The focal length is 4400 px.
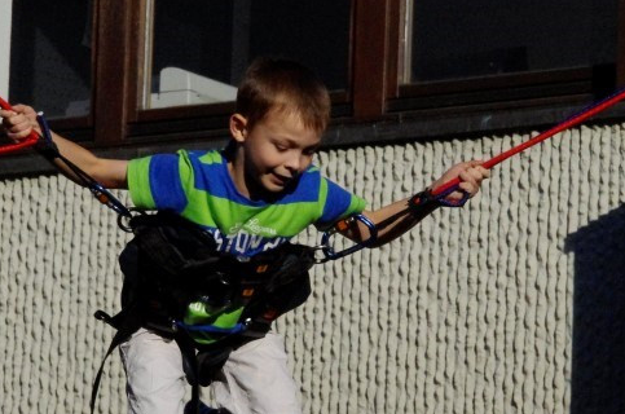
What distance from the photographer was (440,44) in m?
17.9

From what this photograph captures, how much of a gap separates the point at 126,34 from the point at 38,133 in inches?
282

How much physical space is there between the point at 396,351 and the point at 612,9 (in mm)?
1590

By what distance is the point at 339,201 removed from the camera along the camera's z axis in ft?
42.8

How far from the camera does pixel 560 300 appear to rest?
16.7m

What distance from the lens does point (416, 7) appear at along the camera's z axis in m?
18.0

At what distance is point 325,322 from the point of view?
17.7 metres

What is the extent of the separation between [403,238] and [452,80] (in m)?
0.69

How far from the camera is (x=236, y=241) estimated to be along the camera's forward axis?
12.8 meters

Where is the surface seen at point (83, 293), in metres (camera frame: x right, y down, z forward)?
(-0.98, 0.37, 18.82)

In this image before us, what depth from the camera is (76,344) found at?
1876 centimetres

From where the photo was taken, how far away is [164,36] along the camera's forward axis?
19223mm

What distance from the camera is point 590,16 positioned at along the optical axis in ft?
56.3

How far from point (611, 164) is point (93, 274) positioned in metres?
3.02

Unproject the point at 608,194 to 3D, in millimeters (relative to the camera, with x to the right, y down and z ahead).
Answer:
(1124, -47, 16677)

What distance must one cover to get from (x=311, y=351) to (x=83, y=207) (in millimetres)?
1718

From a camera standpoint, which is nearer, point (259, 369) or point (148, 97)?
point (259, 369)

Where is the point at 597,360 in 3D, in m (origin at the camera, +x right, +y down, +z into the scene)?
(1.07, 0.58, 16.50)

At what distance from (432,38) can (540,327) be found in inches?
67.8

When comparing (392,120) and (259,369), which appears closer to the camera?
(259,369)

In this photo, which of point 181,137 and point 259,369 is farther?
point 181,137
